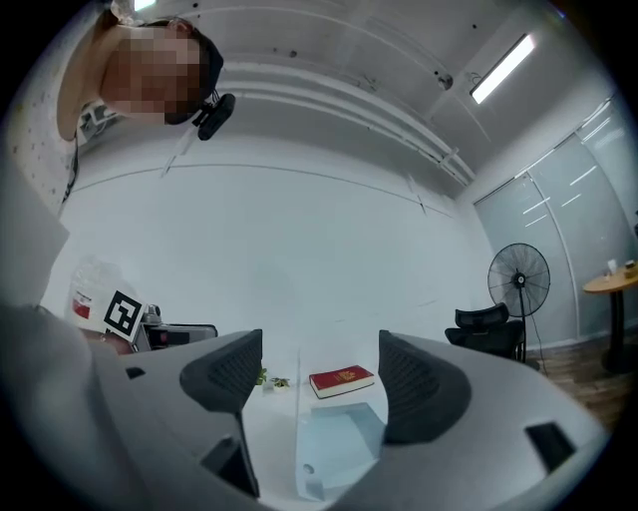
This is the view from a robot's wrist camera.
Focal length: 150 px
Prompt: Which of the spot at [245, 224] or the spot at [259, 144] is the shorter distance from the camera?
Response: The spot at [245, 224]

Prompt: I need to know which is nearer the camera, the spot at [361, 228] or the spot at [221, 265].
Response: The spot at [221, 265]

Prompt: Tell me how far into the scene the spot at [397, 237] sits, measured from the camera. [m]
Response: 1.173 m

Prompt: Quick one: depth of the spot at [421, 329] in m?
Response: 0.939 m

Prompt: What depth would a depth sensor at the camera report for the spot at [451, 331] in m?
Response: 0.739 m

